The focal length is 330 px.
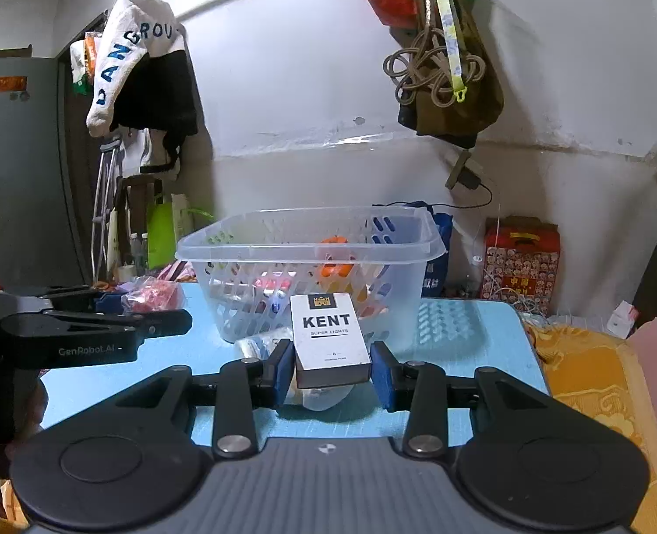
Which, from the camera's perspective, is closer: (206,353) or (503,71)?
(206,353)

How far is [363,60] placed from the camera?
0.92 metres

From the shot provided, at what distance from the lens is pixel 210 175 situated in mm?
1268

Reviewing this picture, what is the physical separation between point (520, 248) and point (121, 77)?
140.5 cm

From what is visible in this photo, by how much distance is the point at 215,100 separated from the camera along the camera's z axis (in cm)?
114.7

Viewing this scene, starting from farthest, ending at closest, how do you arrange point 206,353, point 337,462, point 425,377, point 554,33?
1. point 554,33
2. point 206,353
3. point 425,377
4. point 337,462

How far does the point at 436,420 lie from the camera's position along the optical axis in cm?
6.3

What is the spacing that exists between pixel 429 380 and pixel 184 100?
1.37m

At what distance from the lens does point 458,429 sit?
220mm

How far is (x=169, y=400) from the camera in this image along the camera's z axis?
69 millimetres

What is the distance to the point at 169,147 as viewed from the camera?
3.702 feet

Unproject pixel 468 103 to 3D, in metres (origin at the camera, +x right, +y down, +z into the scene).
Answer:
(0.335, -0.395, 0.664)

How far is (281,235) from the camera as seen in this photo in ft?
1.58

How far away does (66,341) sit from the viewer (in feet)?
0.40

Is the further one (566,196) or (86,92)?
(86,92)

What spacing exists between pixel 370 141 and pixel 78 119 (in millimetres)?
2129

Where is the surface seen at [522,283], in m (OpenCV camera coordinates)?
(0.639, 0.052, 0.938)

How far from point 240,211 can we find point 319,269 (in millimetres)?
1058

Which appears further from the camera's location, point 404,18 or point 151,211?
point 151,211

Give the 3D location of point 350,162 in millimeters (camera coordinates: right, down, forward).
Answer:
(74, -352, 1063)

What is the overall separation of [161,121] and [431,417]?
128.0 centimetres

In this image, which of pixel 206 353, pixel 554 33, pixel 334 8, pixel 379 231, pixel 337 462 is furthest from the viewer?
pixel 334 8

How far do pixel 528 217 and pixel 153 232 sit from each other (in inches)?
53.96
